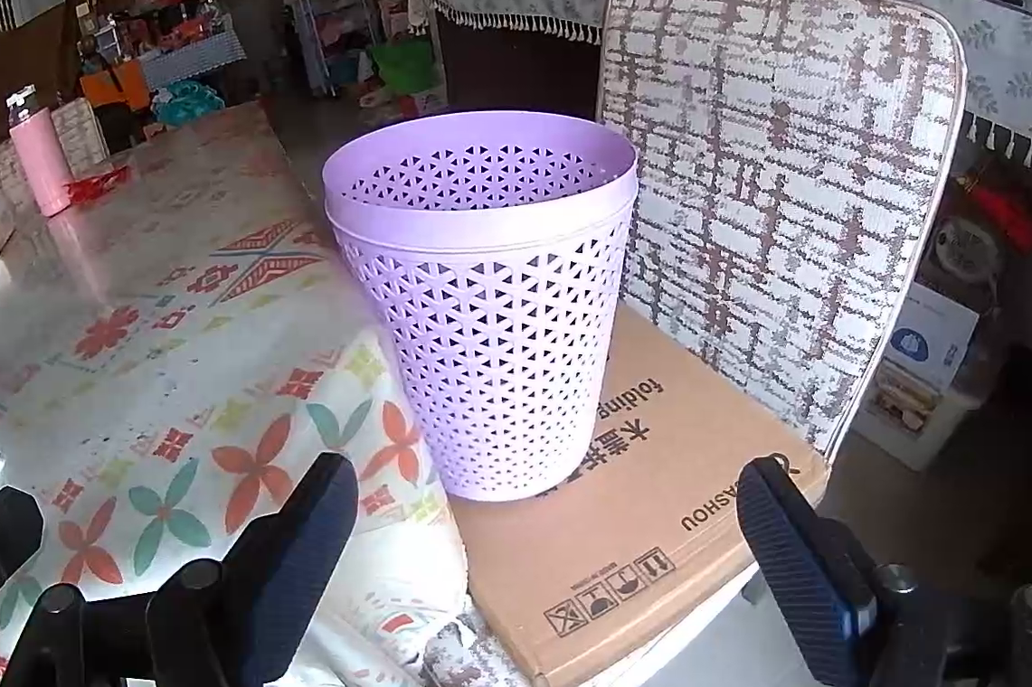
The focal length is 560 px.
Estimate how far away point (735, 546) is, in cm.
38.0
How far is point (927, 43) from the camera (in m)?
0.32
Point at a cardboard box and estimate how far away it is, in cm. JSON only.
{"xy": [629, 527], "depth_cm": 40.6}
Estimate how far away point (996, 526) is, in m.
0.77
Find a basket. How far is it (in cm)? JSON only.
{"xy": [489, 301], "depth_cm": 30.0}
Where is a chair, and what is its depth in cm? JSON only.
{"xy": [774, 192], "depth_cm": 48.4}
